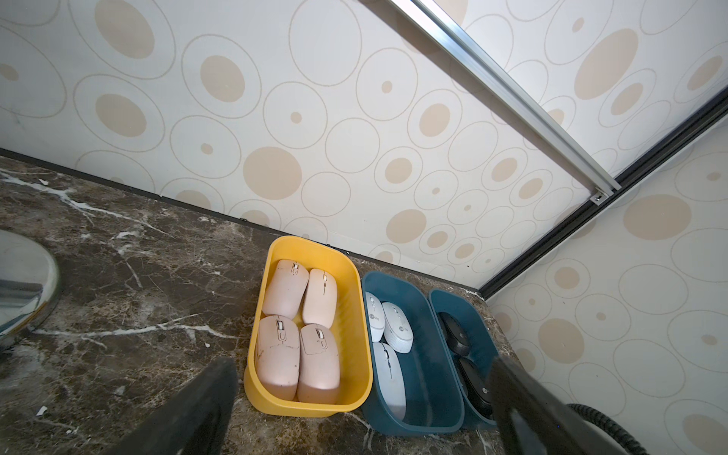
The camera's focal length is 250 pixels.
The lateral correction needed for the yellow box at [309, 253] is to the left.
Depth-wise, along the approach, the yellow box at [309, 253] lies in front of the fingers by 33.4cm.
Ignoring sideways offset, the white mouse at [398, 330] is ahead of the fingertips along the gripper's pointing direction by 27.7cm.
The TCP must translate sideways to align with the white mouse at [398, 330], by 6.9cm to the right.
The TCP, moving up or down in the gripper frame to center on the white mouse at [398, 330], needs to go 28.4cm down.
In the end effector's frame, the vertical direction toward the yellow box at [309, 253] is down.
